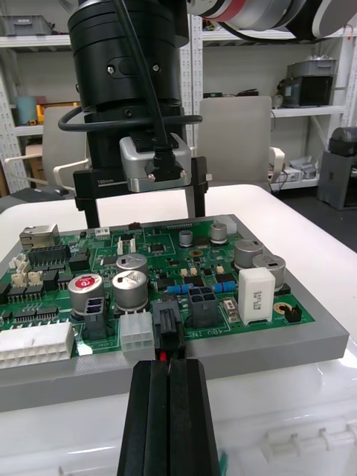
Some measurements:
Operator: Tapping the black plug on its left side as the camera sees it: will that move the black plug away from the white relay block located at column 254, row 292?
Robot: No.
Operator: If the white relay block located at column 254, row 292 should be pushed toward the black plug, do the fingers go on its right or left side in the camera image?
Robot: Right.
